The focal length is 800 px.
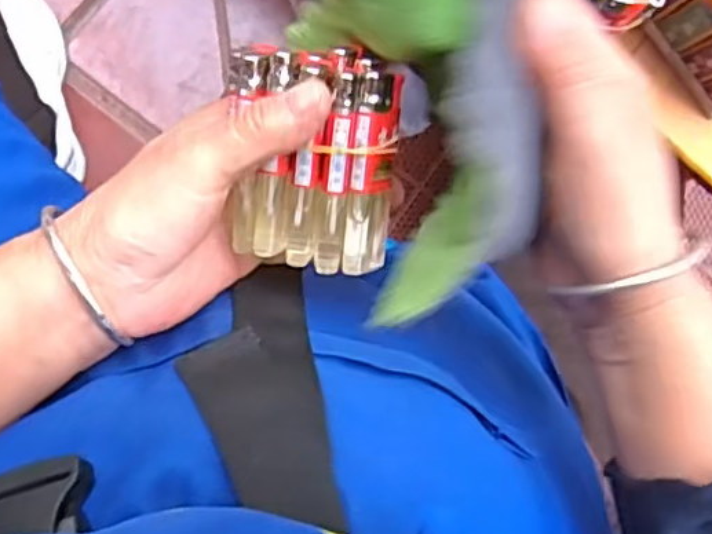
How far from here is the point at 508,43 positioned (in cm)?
25.2

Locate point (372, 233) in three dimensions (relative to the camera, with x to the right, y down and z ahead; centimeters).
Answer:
(0.7, -1.4, 32.1)

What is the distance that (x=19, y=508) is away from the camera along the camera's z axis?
25.8 cm

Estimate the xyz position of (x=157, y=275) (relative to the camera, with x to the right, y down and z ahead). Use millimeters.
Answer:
(-74, 3, 303)

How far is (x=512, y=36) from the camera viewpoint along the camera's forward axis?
25.2 cm

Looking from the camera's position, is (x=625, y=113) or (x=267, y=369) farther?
(x=267, y=369)

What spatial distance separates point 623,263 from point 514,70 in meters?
0.077

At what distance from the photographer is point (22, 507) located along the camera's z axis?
0.258 meters

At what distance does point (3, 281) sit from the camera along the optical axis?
290mm

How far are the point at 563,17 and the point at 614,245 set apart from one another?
0.260 feet

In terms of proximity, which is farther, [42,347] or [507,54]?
[42,347]

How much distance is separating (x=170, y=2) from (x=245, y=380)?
80.8cm

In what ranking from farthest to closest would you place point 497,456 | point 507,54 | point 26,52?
1. point 26,52
2. point 497,456
3. point 507,54

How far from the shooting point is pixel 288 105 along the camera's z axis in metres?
0.283

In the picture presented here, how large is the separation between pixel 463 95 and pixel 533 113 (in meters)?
0.024

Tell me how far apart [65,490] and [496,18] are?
20.0cm

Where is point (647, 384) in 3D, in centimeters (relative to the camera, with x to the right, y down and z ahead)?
(10.6, 4.3, 28.9)

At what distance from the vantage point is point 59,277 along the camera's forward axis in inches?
11.52

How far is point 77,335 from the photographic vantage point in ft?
0.994

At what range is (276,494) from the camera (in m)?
0.256

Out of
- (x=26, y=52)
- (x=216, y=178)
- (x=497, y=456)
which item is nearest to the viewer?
(x=216, y=178)

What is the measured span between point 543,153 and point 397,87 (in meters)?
0.067
